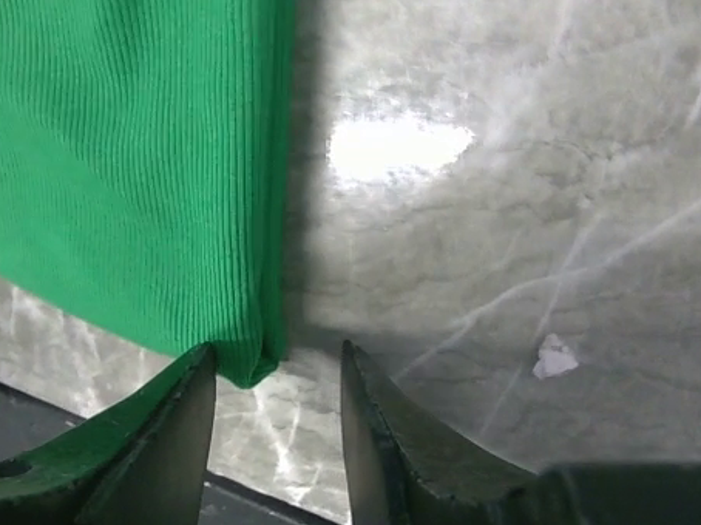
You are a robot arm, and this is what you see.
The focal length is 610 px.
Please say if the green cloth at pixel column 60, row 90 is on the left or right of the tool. Left.
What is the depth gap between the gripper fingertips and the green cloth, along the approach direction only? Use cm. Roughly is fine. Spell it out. Five centimetres.
